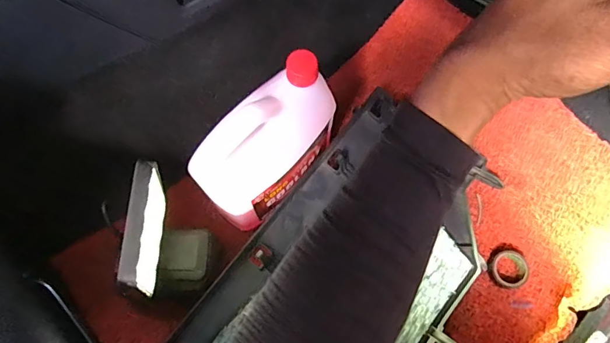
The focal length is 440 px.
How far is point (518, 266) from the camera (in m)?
0.532
